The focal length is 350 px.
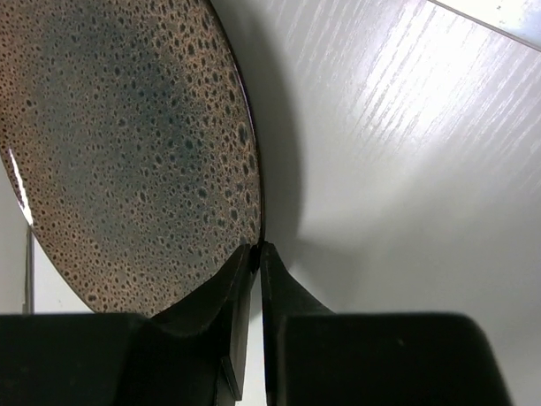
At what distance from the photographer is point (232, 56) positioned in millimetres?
142

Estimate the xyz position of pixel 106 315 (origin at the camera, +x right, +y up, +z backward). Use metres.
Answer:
(-0.016, -0.011, -0.034)

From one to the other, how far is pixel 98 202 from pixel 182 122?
0.10 metres

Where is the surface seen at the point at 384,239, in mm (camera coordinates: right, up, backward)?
(45, -14, -138)

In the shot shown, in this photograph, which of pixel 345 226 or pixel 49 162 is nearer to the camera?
pixel 345 226

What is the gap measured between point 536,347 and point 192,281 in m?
0.15

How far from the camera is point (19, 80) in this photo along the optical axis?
22.6 centimetres

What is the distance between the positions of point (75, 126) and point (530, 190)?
0.754ft

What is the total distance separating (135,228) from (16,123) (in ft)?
0.41

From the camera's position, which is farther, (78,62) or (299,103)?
(78,62)

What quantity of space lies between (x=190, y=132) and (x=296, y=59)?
6.1 cm

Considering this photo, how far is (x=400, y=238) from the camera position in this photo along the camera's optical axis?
0.13 metres

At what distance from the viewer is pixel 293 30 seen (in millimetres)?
134

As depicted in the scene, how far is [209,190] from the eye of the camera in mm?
170

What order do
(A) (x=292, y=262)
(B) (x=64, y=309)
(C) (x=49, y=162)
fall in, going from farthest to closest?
(B) (x=64, y=309) → (C) (x=49, y=162) → (A) (x=292, y=262)

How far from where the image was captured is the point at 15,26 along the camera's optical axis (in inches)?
8.23

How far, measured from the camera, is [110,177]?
0.21m

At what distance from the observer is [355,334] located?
32 millimetres

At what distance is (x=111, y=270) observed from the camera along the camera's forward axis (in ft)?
0.76

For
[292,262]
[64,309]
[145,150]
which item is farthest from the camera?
[64,309]

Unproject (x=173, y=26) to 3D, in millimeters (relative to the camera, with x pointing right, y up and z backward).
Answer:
(-43, 78, -154)

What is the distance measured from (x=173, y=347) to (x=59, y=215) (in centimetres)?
25.3

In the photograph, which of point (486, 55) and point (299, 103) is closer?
point (486, 55)
